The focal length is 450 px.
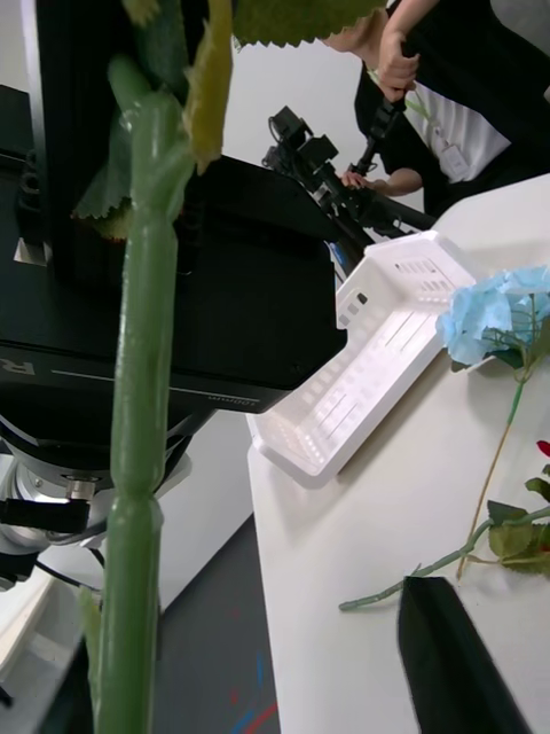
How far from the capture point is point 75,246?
0.294 ft

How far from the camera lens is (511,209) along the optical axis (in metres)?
0.718

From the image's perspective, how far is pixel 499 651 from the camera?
0.964 ft

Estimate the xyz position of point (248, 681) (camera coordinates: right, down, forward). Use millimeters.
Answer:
(-80, 1192, 1697)

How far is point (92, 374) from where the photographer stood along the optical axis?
98 mm

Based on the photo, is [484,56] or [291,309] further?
[484,56]

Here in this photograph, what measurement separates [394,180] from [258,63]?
1.039m

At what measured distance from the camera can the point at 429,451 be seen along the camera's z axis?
491 millimetres

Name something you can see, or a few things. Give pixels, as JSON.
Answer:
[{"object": "stem", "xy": [139, 403]}]

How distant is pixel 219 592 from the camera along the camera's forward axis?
2.372m

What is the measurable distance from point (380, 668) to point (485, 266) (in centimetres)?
54.9

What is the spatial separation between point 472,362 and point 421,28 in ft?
3.656

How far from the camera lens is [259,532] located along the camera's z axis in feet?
2.316

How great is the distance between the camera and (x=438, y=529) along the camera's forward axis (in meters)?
0.407

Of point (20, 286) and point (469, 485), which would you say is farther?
point (469, 485)

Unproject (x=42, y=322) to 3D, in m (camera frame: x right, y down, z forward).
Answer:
(-0.046, -0.009, 0.092)

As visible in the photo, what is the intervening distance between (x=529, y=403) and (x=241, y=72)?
2085mm

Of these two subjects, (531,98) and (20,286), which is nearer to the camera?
(20,286)
